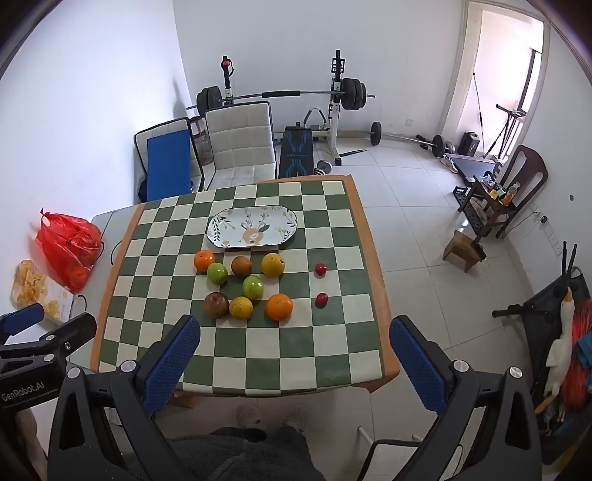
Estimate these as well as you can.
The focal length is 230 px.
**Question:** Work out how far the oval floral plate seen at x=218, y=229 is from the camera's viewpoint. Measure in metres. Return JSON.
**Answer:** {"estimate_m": 0.699}

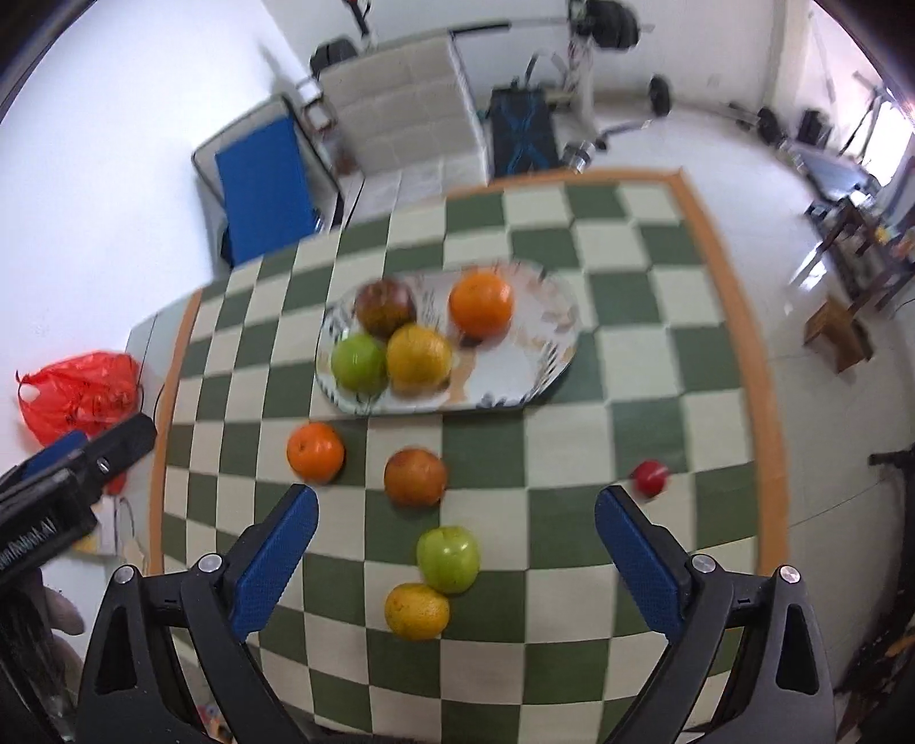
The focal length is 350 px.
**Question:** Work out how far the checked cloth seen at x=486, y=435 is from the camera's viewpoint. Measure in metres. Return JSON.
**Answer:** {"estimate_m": 0.334}

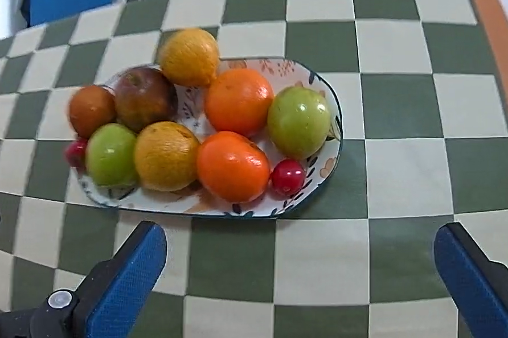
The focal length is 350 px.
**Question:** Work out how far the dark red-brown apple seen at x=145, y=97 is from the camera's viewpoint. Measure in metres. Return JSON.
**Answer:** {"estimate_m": 0.302}

